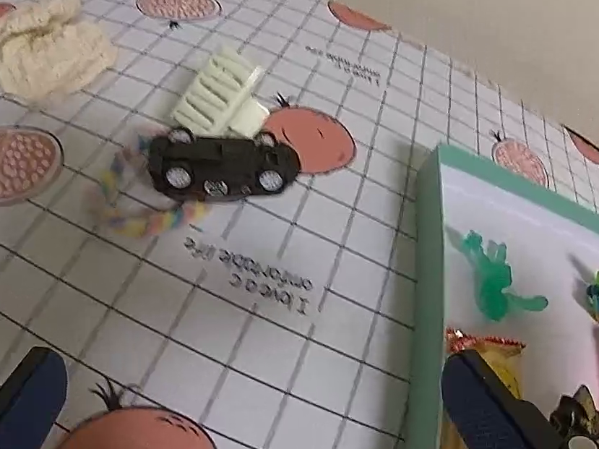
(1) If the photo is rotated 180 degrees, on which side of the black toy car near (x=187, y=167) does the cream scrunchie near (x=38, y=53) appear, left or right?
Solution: Right
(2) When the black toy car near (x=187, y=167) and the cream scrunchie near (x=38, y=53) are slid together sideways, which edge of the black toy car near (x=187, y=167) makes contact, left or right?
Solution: Left
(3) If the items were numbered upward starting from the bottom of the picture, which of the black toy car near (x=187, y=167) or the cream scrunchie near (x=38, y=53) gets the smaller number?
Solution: The black toy car
